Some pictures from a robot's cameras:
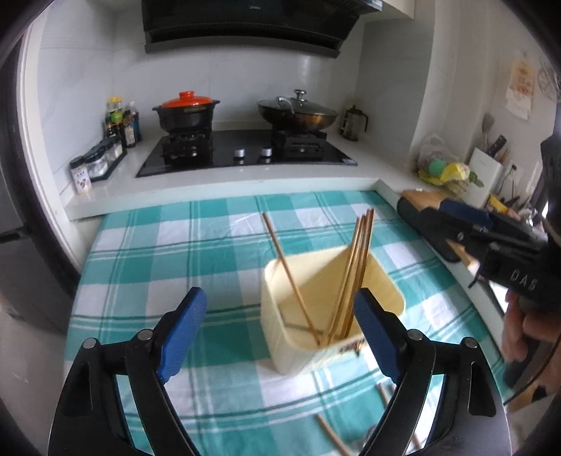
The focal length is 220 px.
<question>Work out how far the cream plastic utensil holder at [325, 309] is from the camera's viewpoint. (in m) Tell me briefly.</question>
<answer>Around 0.349 metres.</answer>
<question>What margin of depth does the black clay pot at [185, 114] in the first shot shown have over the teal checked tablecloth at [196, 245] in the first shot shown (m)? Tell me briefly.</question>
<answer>Roughly 0.147 metres.</answer>
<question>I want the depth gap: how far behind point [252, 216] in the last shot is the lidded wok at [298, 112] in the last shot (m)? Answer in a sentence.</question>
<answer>The lidded wok at [298, 112] in the last shot is 0.102 metres farther back.</answer>
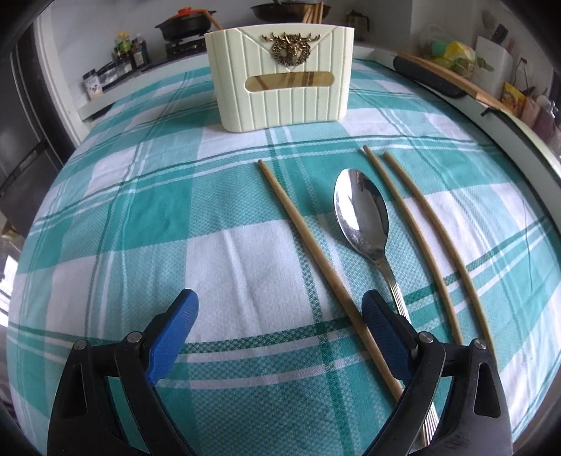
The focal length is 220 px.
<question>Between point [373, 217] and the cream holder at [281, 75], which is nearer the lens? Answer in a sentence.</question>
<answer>The nearer one is point [373, 217].</answer>
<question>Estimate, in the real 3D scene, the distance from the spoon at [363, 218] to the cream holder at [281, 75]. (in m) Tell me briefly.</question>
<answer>~0.168 metres</answer>
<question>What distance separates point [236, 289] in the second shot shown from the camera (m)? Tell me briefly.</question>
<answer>0.127 metres.</answer>
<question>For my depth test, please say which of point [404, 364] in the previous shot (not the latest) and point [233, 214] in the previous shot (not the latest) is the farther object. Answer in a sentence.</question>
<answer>It would be point [233, 214] in the previous shot (not the latest).</answer>
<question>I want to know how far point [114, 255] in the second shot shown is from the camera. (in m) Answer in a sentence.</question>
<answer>I'd say 0.144 metres.</answer>
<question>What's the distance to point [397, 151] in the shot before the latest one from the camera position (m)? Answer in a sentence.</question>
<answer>The depth is 0.809 metres.</answer>
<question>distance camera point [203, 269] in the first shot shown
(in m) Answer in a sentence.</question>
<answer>Its depth is about 0.396 metres.</answer>
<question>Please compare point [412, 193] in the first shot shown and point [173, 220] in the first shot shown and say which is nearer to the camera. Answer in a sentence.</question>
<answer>It's point [173, 220] in the first shot shown.</answer>
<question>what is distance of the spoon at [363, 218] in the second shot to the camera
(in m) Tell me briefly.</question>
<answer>Maybe 0.136 metres.</answer>
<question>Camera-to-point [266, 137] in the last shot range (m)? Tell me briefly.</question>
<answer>0.221 metres.</answer>
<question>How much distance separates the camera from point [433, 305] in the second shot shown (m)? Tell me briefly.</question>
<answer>Roughly 0.110 metres from the viewpoint.</answer>
